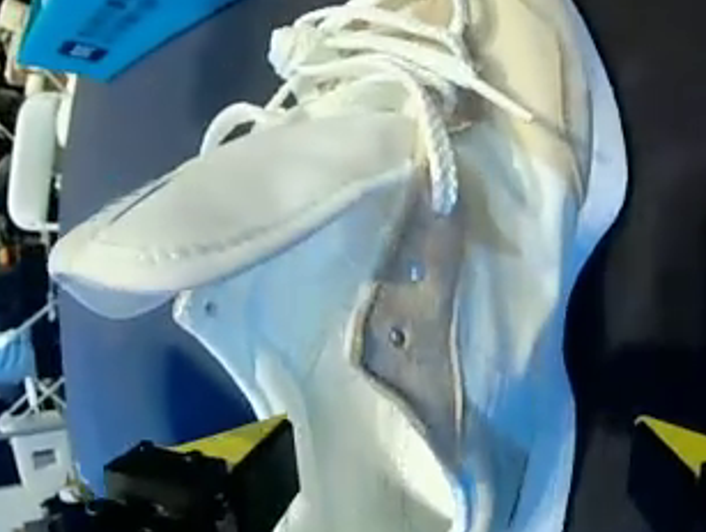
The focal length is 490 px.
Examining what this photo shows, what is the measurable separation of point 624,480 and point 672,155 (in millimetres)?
133

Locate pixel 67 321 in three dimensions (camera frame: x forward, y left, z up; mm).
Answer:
(700, 479, -92)

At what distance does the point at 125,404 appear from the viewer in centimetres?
51.5

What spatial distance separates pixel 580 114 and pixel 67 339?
817 millimetres

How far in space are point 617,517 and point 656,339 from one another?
0.264ft

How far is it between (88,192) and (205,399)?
384 millimetres

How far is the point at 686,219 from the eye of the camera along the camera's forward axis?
145mm

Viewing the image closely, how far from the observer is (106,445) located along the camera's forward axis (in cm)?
60.1

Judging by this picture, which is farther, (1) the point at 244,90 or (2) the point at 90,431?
(2) the point at 90,431

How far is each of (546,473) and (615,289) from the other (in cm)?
7.7

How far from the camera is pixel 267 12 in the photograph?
31.2cm

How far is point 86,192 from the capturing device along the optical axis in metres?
0.60

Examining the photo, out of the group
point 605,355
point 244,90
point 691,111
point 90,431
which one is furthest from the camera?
point 90,431

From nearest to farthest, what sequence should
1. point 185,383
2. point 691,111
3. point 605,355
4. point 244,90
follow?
point 691,111, point 605,355, point 244,90, point 185,383

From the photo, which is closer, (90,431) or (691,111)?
(691,111)

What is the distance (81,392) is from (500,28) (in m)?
0.78

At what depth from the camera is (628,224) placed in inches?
6.30

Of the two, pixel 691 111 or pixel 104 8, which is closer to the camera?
pixel 691 111

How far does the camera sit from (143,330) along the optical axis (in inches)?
17.82

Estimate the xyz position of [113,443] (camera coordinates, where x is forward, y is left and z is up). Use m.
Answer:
(0.575, 0.338, -0.236)

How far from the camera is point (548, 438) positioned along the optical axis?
0.530ft

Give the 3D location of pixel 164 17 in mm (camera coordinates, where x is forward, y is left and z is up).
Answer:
(369, 180, 213)

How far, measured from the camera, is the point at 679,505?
0.07 m
